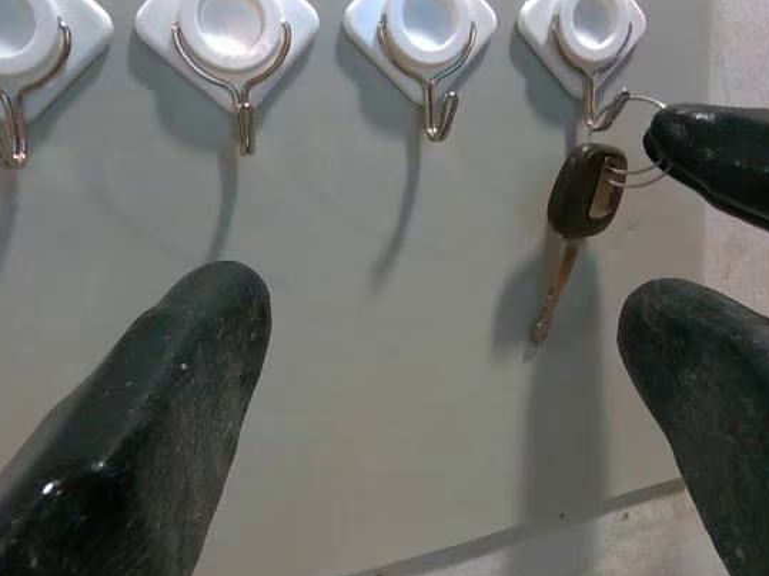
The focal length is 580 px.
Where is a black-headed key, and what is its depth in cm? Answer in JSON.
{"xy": [585, 198], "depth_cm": 20.1}
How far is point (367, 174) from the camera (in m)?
0.19
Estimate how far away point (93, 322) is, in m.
0.17
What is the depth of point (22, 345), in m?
0.16
